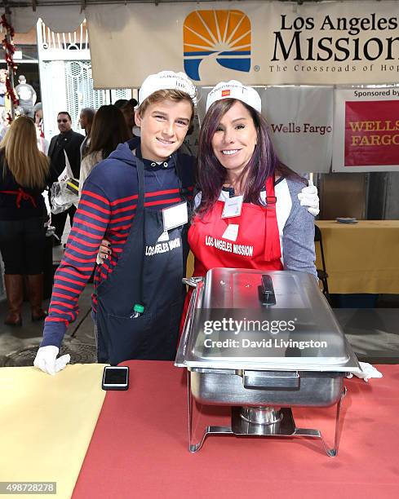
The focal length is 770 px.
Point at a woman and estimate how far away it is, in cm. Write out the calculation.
Pixel: (249, 178)
Edges: (221, 82), (265, 268)
Size in the image = sqrt((265 - 221)**2 + (268 - 82)**2) = 191 px
Actual size ~ 58.4 cm
Distance from the camera = focal length * actual size / size in the image = 770 * 58.4 / 191 = 235.4 cm
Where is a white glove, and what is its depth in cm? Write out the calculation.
Pixel: (50, 359)
Edges: (35, 358), (69, 361)
Size in the image = sqrt((69 - 35)**2 + (361 - 358)**2) = 34 px
Actual size ~ 9.3 cm
Distance from the camera = focal length * actual size / size in the image = 770 * 9.3 / 34 = 210.6 cm
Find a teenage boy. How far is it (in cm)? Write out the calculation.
Pixel: (135, 237)
Edges: (100, 359), (179, 73)
Size in the image = sqrt((179 - 100)**2 + (359 - 73)**2) = 297 px
Actual size ~ 92.4 cm
Distance from the camera = focal length * actual size / size in the image = 770 * 92.4 / 297 = 239.6 cm
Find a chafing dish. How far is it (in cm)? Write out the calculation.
Pixel: (263, 350)
Edges: (191, 278), (338, 439)
Size in the image = sqrt((338 - 191)**2 + (439 - 278)**2) = 218 px
Actual size ~ 49.0 cm
Distance from the camera = focal length * actual size / size in the image = 770 * 49.0 / 218 = 173.1 cm
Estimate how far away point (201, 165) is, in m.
2.454
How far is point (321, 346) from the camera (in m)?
1.708
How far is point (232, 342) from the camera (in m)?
1.720
